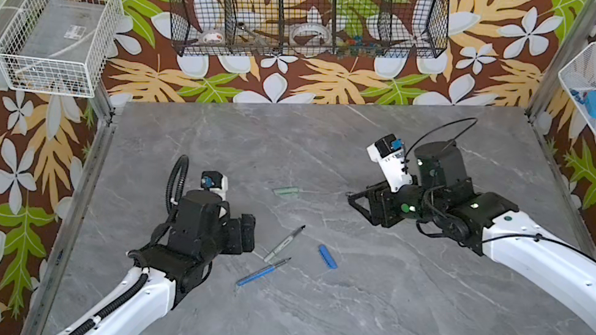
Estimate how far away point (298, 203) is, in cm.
104.8
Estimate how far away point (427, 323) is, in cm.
87.5
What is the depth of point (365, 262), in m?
0.951
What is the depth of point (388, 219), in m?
0.742
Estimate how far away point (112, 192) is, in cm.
106.6
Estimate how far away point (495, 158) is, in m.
1.135
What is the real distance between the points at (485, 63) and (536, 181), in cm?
32.1
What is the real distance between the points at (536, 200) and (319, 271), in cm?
54.4
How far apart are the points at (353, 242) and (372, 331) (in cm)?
19.0
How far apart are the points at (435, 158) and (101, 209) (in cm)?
77.2
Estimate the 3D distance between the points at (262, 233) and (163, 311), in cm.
42.0
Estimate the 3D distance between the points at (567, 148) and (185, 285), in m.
0.992
